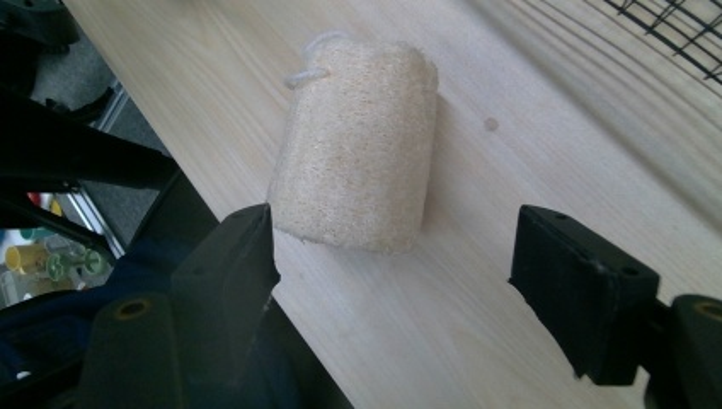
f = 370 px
distance from camera to the pale loofah at [346, 191] (centimeters)? No need to be exact. Digits only. 13
Would you say the pale loofah at [346, 191] is wider than 10 cm? no
